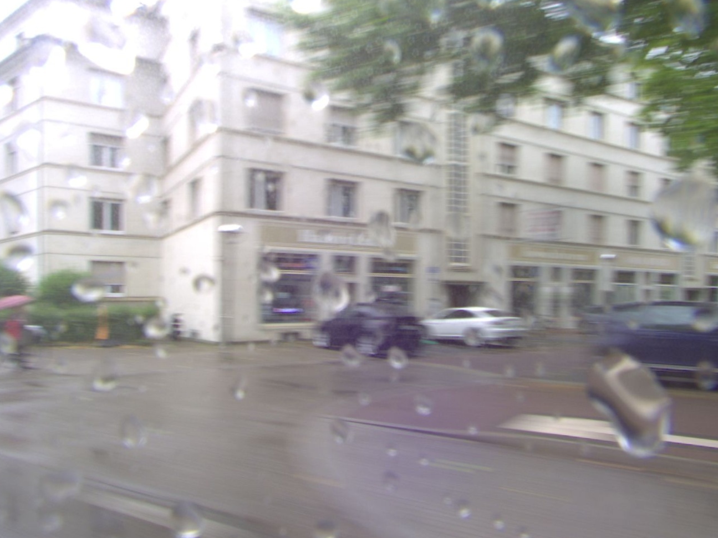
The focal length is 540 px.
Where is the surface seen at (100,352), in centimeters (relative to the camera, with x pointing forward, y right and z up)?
(1623, -786, -243)

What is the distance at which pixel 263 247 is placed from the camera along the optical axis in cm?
2131

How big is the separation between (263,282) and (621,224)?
78.6ft

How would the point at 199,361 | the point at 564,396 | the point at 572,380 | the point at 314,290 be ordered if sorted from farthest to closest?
the point at 314,290, the point at 199,361, the point at 572,380, the point at 564,396

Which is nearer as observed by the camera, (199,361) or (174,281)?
(199,361)

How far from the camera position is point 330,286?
2283cm

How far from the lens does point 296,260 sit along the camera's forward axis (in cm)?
2743

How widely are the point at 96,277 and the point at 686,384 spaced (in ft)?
66.1

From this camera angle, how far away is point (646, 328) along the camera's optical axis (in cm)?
1099

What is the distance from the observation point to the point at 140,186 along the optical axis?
27.6 metres

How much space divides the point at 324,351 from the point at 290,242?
569 centimetres

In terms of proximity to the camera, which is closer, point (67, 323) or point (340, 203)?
point (67, 323)

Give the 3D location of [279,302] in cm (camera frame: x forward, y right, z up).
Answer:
(2223, -326, -133)

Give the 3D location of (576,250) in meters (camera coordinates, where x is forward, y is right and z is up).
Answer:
(31.77, 12.53, 1.01)

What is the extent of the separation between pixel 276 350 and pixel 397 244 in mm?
9037

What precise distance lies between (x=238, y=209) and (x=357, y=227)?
5.36 meters

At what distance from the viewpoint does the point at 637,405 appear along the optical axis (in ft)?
24.6

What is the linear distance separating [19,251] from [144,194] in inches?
266

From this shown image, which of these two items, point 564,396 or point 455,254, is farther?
point 455,254

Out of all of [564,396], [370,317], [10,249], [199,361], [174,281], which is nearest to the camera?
[564,396]

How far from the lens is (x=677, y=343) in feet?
30.3

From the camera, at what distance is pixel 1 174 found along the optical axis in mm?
28792

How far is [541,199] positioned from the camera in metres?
30.4
